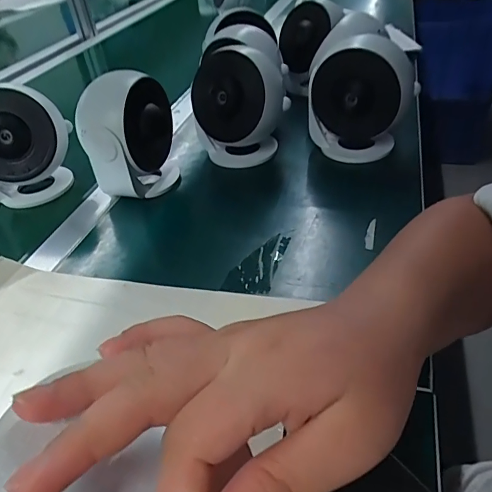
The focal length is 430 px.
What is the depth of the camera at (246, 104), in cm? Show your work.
Edge pixels: (240, 23), (240, 168)
True span ~ 19.6 cm
Apparent span = 168 - 23 = 145 px
Depth = focal length * true span / apparent span = 430 * 19.6 / 145 = 58.1 cm
